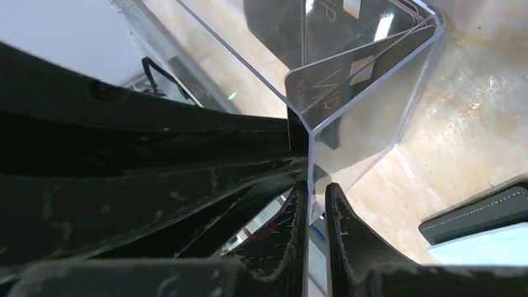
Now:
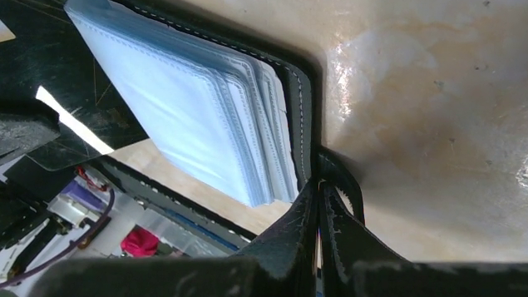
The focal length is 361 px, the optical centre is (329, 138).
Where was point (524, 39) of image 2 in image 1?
out of view
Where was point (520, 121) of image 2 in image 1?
out of view
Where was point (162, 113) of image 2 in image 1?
out of view
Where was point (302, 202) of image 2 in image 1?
on the gripper
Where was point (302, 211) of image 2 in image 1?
on the gripper
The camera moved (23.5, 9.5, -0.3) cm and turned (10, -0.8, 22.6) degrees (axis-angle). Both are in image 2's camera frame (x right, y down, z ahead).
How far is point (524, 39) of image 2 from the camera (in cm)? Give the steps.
Match in image 1: out of view, so can't triangulate
Estimated depth ≈ 6.0 cm
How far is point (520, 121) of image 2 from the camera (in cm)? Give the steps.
Match in image 1: out of view, so can't triangulate
Estimated depth ≈ 7.4 cm
